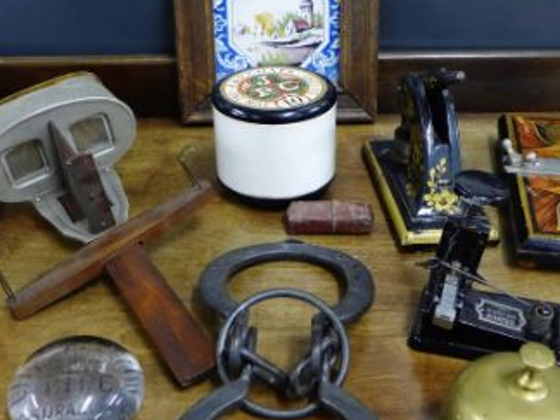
1.9 inches wide hole, the white ceramic pot pass or not
Answer in JSON.
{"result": false}

6 inches wide hole, the metal loop fitting @ (273,375) pass or not
Answer in JSON.
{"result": true}

I need the actual distance from the white ceramic pot @ (275,133) to the metal loop fitting @ (273,375), not the on-screen one. I need it in inches. Answer in JSON.
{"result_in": 8.3}

